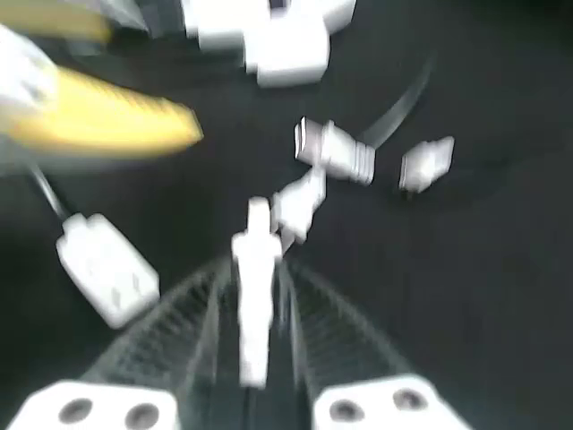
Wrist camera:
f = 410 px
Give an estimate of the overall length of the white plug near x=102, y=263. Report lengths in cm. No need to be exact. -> 7 cm
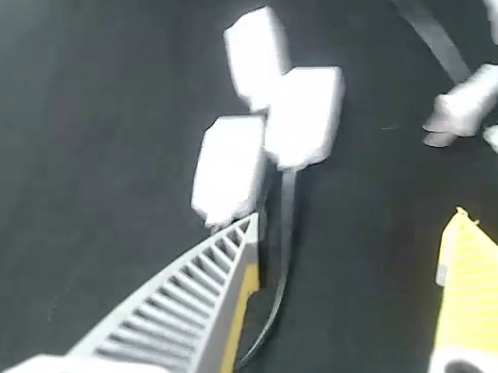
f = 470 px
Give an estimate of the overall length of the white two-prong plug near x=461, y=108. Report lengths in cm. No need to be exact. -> 5 cm
